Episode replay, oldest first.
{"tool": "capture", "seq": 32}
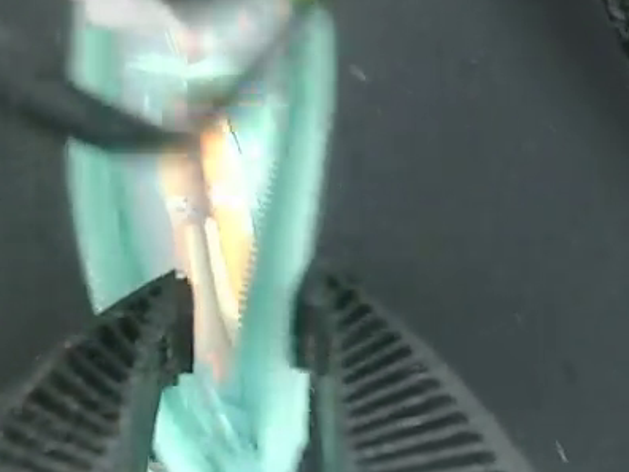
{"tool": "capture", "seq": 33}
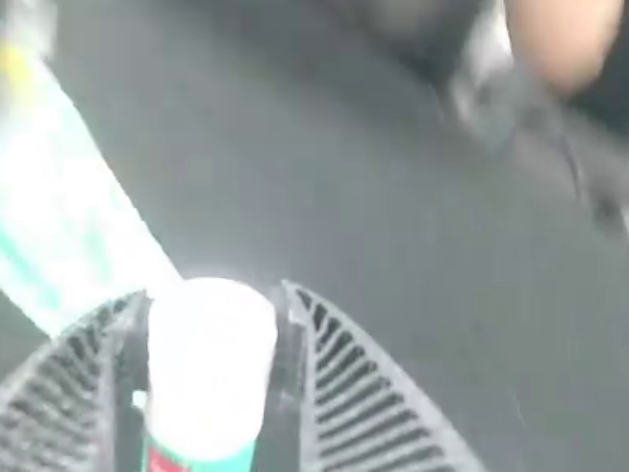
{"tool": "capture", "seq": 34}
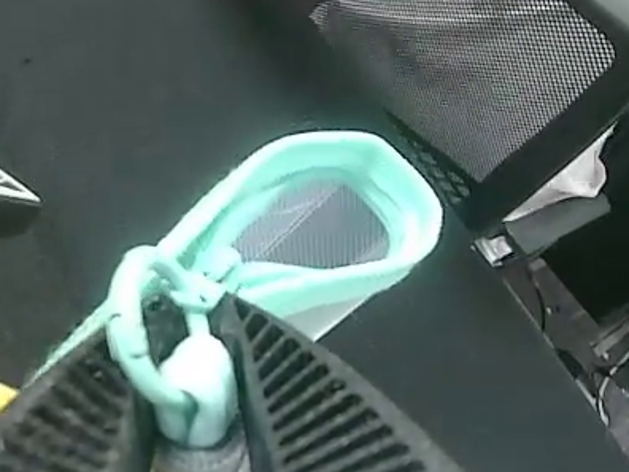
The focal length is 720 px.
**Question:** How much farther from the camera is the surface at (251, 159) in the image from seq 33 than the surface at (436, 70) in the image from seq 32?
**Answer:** 2.8 inches

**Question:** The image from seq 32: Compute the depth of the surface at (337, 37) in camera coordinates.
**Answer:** 14.9 inches

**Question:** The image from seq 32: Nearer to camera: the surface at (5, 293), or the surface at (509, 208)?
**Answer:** the surface at (5, 293)

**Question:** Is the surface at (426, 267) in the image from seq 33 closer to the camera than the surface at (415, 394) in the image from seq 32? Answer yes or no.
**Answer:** no

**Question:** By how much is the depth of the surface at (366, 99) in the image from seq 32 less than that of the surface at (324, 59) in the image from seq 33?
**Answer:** 6.9 inches

